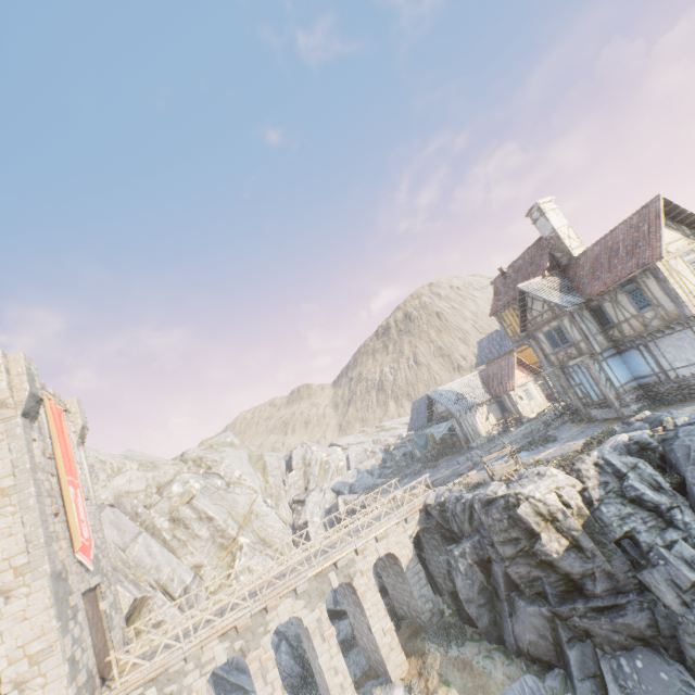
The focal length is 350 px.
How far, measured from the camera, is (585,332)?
68.7 ft

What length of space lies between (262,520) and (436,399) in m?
21.2

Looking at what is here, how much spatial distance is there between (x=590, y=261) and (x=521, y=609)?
1957 centimetres

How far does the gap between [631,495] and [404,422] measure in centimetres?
4551

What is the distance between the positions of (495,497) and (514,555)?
2459mm

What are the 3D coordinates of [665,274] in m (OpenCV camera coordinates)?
(15.67, -3.62, 17.14)

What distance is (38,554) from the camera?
43.7 feet

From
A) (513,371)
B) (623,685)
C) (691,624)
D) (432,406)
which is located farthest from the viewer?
(432,406)

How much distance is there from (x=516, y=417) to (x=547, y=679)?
21701mm

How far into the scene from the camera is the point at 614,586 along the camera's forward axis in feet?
44.0

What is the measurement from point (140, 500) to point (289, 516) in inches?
551

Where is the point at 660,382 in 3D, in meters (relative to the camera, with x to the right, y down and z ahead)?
(17.66, 1.99, 19.59)

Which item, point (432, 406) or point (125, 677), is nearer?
point (125, 677)

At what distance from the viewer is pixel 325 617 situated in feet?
58.6

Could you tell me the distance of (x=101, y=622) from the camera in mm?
17250

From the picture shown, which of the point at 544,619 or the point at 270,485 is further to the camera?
the point at 270,485

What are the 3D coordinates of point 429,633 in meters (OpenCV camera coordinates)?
(4.50, 15.70, 19.06)

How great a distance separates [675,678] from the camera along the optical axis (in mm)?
11555

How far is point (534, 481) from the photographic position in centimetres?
1560

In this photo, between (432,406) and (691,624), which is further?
(432,406)

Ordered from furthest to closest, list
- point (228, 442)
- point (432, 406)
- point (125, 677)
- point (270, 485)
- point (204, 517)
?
point (228, 442) > point (270, 485) > point (432, 406) > point (204, 517) > point (125, 677)

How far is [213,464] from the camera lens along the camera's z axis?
38.5m

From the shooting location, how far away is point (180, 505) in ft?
105
